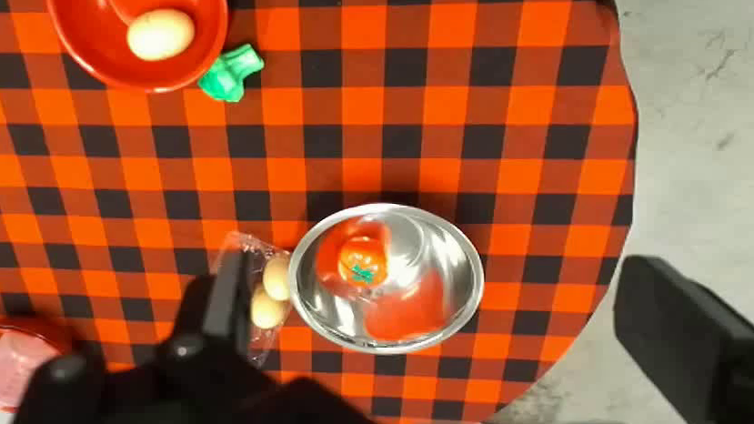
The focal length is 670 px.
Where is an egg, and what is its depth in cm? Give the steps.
Pixel: (161, 35)
Endpoints: (126, 35), (194, 35)
Span in pixels = 194 − 126 = 68 px
Physical span ≈ 6.3 cm
Depth = focal length × physical span ÷ span in pixels = 670 × 6.3 ÷ 68 = 62.1 cm
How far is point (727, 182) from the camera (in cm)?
131.1
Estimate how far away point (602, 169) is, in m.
0.67
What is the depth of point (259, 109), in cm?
68.3
